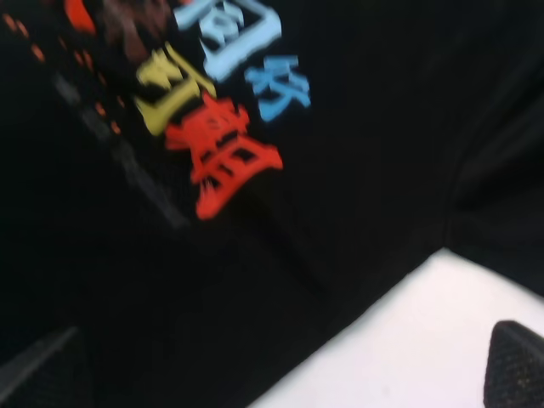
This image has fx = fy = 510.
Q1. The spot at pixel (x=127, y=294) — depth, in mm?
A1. Looks like 317 mm.

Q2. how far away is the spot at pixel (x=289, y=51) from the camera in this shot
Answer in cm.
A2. It's 35.0 cm away.

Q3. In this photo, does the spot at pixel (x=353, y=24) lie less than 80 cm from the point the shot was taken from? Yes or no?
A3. yes

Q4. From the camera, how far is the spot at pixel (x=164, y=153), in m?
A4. It's 0.332 m away.

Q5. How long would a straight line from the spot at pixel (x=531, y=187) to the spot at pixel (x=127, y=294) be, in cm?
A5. ~27.0 cm

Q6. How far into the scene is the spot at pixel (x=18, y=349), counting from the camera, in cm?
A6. 31.0 cm or so.

